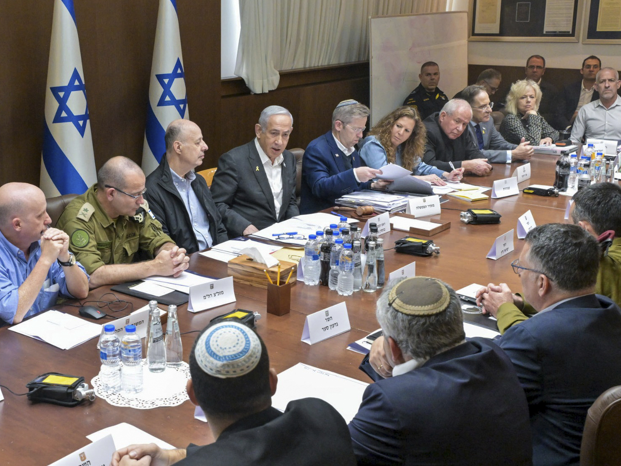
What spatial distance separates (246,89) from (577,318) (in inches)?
178

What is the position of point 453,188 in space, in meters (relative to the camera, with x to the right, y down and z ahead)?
(0.94, -0.29, 4.63)

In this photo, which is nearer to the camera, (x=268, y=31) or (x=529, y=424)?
(x=529, y=424)

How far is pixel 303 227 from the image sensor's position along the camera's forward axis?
3636 millimetres

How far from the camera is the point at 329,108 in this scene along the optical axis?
284 inches

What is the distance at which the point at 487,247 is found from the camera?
347 cm

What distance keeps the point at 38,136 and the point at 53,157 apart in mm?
290

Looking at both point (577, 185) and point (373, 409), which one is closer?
point (373, 409)

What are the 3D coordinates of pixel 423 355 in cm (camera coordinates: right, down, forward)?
(26, 28, 163)

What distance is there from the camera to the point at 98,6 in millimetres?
4486

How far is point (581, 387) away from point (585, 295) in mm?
311

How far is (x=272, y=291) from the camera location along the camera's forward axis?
2546 mm

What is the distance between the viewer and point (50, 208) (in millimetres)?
3254

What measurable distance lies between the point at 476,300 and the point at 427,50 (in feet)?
18.9

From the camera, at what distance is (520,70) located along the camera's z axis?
8.83m

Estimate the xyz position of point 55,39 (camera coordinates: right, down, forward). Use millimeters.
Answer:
(-1458, -1108, 4008)

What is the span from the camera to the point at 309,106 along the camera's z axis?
6.90 meters

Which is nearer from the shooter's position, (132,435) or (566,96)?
(132,435)

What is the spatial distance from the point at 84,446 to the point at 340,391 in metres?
0.70

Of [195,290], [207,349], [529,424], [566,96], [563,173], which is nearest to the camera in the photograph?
[207,349]

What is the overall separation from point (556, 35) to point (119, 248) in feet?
23.1

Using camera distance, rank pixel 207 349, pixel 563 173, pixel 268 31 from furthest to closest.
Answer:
pixel 268 31 → pixel 563 173 → pixel 207 349

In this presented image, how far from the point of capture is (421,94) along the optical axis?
292 inches
